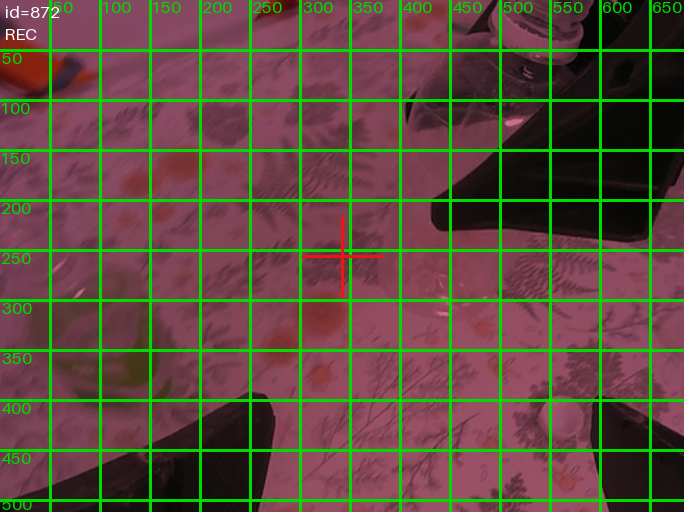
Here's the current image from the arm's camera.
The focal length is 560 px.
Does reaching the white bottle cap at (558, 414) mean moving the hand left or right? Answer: Right
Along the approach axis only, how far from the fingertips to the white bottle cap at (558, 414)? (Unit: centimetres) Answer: 13.8 cm
